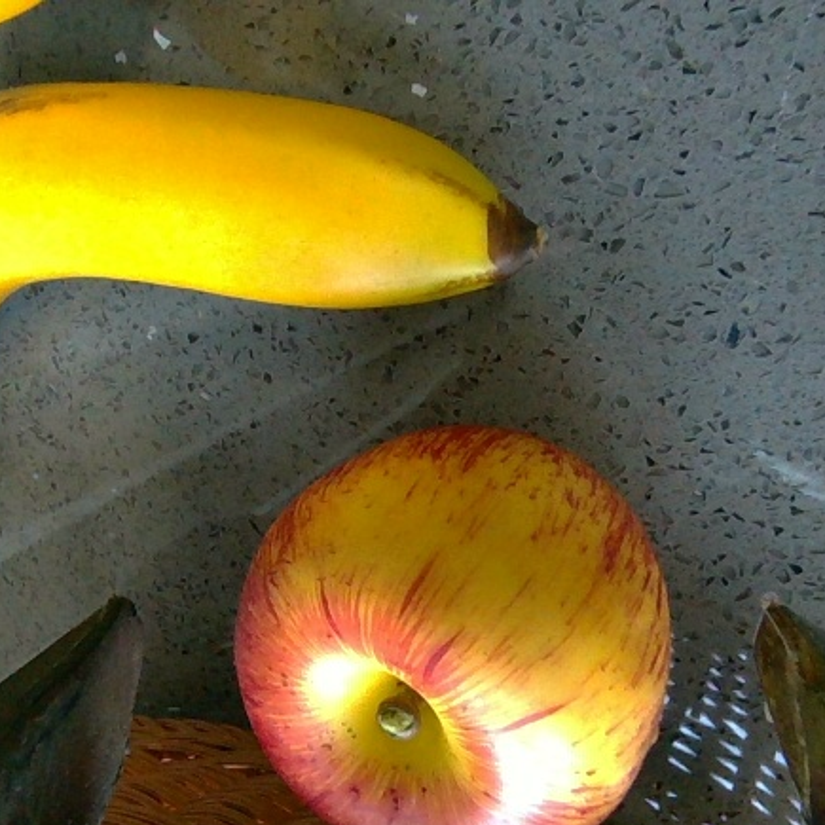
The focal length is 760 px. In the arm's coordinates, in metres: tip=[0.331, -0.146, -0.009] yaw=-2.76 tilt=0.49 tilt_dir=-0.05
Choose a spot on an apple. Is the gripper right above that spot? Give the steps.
Apple: pixel (452, 630)
Spot straight below the gripper: (438, 624)
Offset right in the image ≈ 0.002 m
Offset up in the image ≈ -0.001 m
Image right, in the arm's axes = (cos(yaw), sin(yaw)) = (cos(-2.76), sin(-2.76)) = (-0.928, -0.372)
Image up, in the arm's axes = (-sin(yaw), cos(yaw)) = (0.372, -0.928)
Move = offset right · image right + offset up · image up = 0.002 · (-0.928, -0.372) + (-0.001) · (0.372, -0.928) = (-0.002, 0.000) m
Target = tip + move = (0.331, -0.146) + (-0.002, 0.000) = (0.329, -0.146) m
Distance to move = √((-0.002)² + 0.000²) = 0.002 m
Lined up (within 0.02 m)? 0.002 < 0.02, so yes
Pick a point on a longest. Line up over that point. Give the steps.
Longest: pixel (236, 194)
Spot straight below the gripper: (438, 624)
Offset right in the image ≈ -0.048 m
Offset up in the image ≈ 0.054 m
Image right, in the arm's axes = (cos(yaw), sin(yaw)) = (cos(-2.76), sin(-2.76)) = (-0.928, -0.372)
Image up, in the arm's axes = (-sin(yaw), cos(yaw)) = (0.372, -0.928)
Move = offset right · image right + offset up · image up = -0.048 · (-0.928, -0.372) + 0.054 · (0.372, -0.928) = (0.065, -0.032) m
Target = tip + move = (0.331, -0.146) + (0.065, -0.032) = (0.396, -0.178) m
Distance to move = √(0.065² + (-0.032)²) = 0.072 m
Lined up already (within 0.02 m)? 0.072 ≥ 0.02, so no
